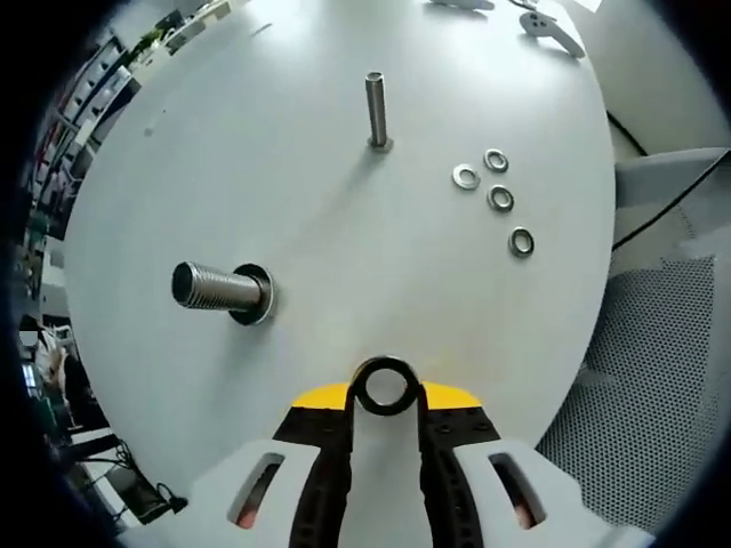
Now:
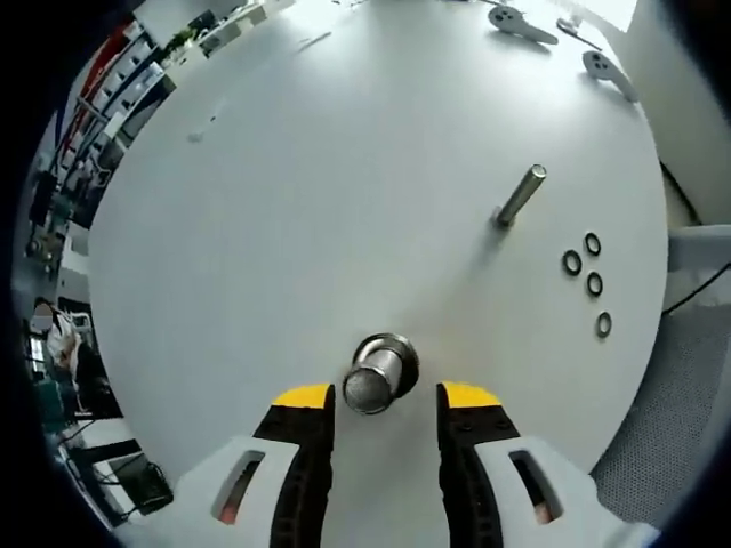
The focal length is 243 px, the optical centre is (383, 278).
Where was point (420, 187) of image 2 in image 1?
[307, 133]
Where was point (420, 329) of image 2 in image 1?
[295, 250]
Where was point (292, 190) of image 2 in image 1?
[211, 156]
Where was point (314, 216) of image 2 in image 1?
[223, 172]
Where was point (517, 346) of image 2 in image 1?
[399, 263]
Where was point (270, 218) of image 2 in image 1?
[193, 181]
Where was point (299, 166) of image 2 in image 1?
[219, 136]
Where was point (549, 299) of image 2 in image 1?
[438, 214]
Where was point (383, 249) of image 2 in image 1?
[269, 187]
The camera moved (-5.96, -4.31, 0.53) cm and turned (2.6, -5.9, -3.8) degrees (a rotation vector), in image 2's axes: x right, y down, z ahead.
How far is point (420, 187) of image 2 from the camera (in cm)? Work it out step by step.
Same point in image 1: (307, 133)
Lens distortion: too large to triangulate
Depth ≈ 15.7 cm
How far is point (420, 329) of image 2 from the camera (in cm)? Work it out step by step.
Same point in image 1: (295, 250)
Lens distortion: small
Corrected for the turn = (295, 250) rotated by (-2.6, 5.9, 3.8) degrees = (324, 257)
Parallax in x = 324 - 420 = -96 px
Pixels from centre = 324 - 383 = -59 px
Depth = (focal length × move right - pixels from centre × move ahead) / parallax = (243 × (-5.96) - (-59) × 0.53) / (-96) = (-1448.28 - (-31.27)) / (-96) = -1417.01 / (-96) = 14.8 cm
